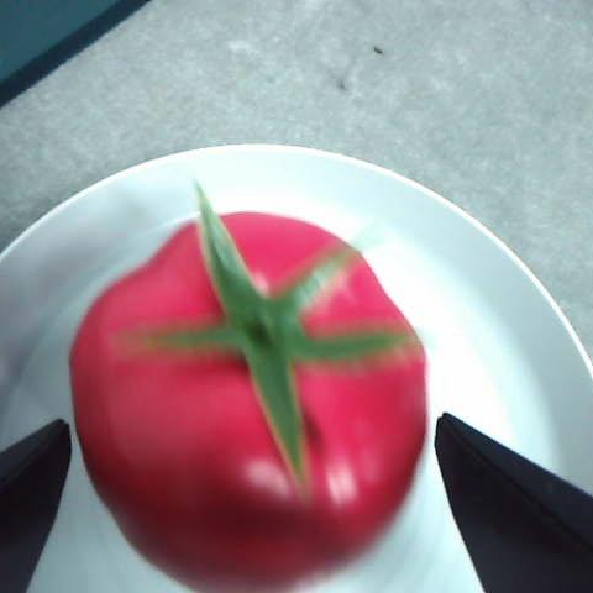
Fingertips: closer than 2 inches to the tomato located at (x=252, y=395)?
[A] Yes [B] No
A
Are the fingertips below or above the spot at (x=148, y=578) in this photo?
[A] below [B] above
B
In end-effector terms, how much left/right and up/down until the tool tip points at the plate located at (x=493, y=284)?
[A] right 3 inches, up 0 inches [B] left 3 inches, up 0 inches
A
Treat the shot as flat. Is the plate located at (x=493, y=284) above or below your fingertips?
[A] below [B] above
B
